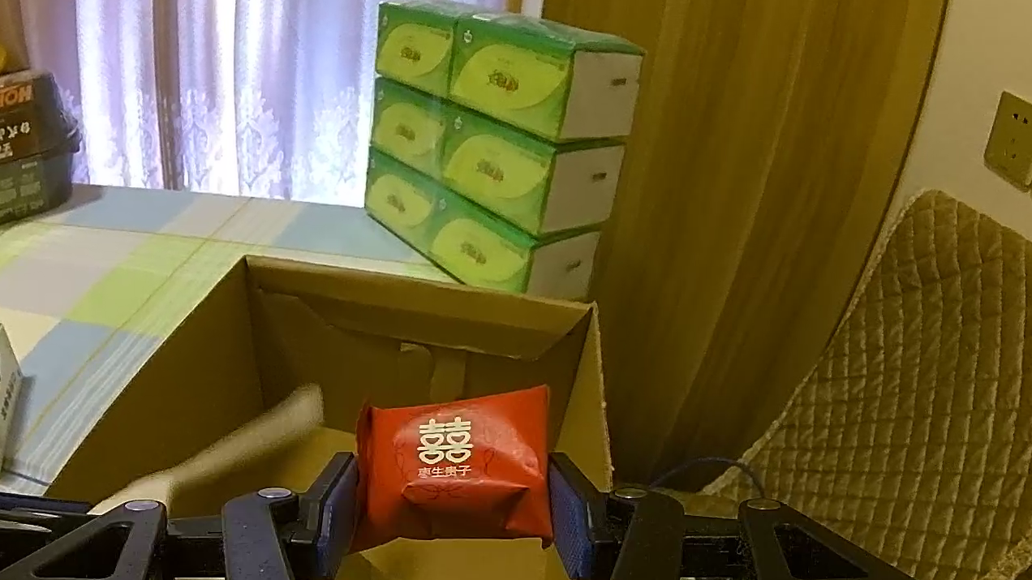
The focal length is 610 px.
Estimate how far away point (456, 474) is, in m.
0.133
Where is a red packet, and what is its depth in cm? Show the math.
Pixel: (453, 462)
Edges: (447, 403), (456, 537)
Span in the image = sqrt((456 - 447)^2 + (537 - 403)^2) = 134 px
True span ≈ 3.2 cm
Depth = focal length * true span / span in the image = 610 * 3.2 / 134 = 14.6 cm
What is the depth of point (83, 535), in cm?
7.4
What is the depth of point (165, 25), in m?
1.314
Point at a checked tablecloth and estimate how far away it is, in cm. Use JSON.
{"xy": [127, 255], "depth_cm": 58.7}
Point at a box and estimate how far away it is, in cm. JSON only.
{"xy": [419, 320], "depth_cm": 35.2}
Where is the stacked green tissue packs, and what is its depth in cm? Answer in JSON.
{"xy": [493, 150], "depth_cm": 50.1}
